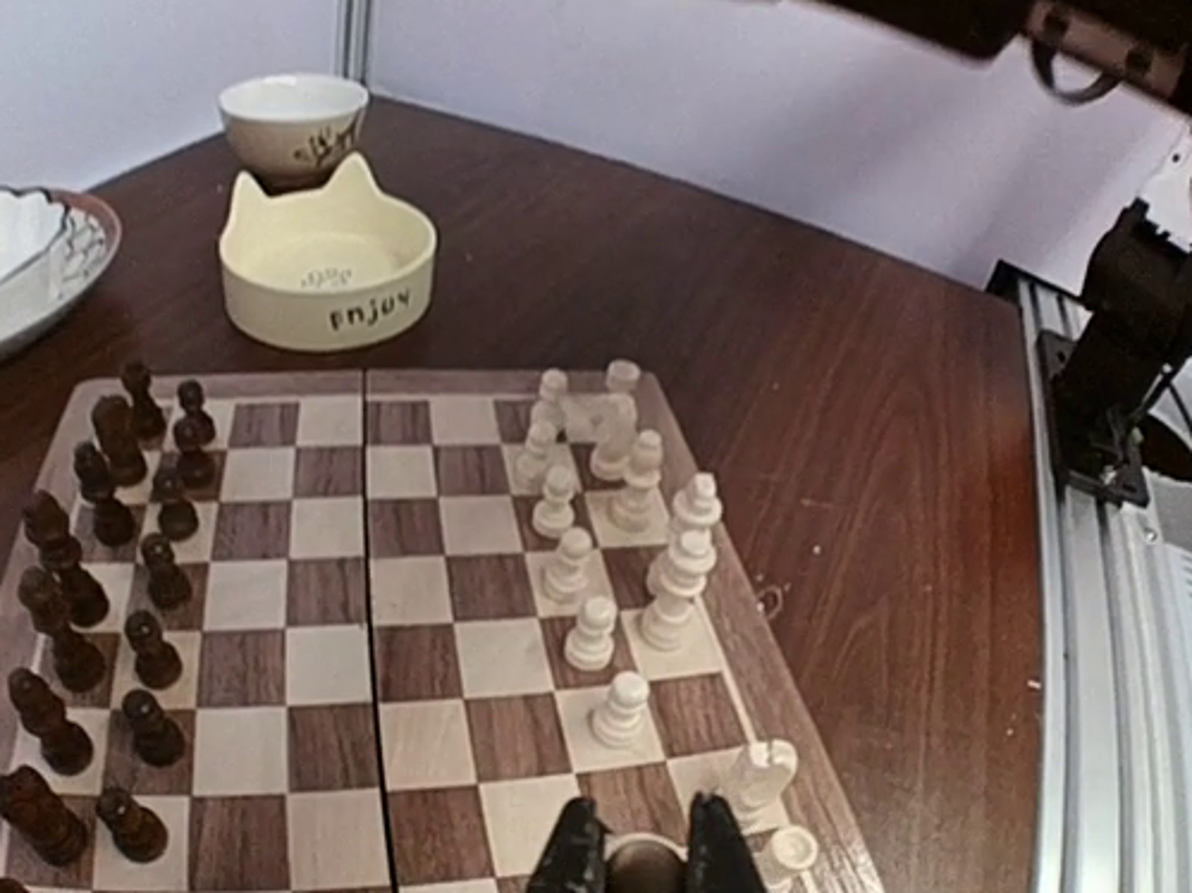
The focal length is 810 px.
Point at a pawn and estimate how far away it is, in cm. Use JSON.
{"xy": [555, 478], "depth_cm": 29.6}
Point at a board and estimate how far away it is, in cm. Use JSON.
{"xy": [381, 705], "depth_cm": 23.3}
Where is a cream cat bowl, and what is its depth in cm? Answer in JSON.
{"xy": [333, 263], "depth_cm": 45.9}
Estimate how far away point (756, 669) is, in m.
0.275
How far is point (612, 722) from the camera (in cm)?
23.6
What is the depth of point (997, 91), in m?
0.604
